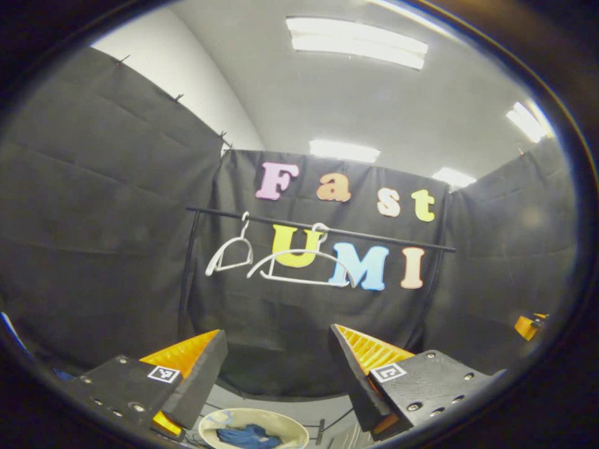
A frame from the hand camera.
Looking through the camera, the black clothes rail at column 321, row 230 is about 0.6 meters away.
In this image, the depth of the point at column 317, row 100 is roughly 2.1 meters.
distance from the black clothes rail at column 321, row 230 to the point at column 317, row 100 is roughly 2.4 meters
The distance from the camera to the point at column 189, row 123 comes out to 1.1 meters.
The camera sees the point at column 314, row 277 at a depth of 1.2 meters.
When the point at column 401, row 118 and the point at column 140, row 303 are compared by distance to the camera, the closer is the point at column 140, row 303.
